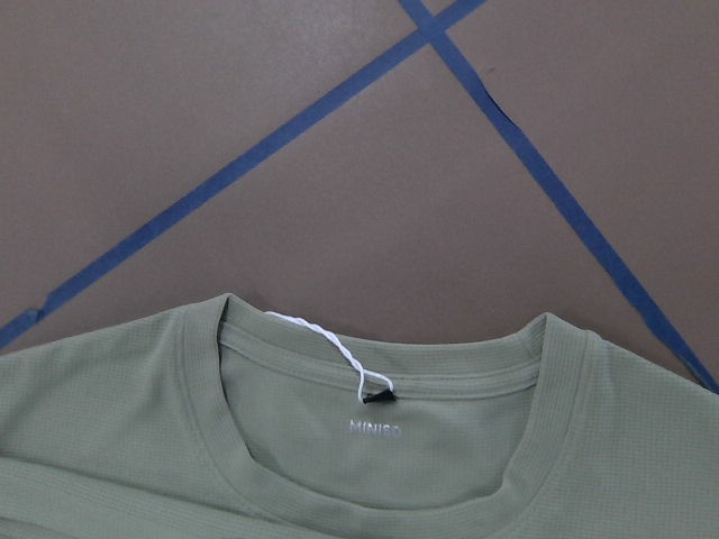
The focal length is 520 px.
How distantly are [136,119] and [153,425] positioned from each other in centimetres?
16.7

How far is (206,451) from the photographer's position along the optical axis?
0.27 m

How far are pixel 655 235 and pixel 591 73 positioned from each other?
0.293 feet

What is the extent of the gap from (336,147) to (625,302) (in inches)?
6.53

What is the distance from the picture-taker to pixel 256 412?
265mm

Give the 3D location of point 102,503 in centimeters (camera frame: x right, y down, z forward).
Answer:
(-13.4, 12.3, 26.9)

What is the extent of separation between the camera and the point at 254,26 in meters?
0.29

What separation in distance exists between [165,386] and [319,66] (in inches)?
7.50

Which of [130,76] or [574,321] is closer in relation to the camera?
[574,321]

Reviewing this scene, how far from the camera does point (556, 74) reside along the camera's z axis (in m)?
0.27

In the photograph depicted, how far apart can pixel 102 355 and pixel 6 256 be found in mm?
81

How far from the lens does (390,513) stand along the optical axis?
0.823ft

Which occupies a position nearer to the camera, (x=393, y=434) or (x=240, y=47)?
(x=393, y=434)

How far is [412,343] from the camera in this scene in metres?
0.26

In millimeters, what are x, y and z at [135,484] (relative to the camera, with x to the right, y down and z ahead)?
(-117, 112, 268)

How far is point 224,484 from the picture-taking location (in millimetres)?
262

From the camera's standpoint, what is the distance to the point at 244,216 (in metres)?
0.28

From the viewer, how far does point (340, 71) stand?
28.4 cm

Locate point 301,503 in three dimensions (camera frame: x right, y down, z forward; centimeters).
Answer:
(-2.9, 11.7, 25.6)

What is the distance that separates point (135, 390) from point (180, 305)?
0.05 meters
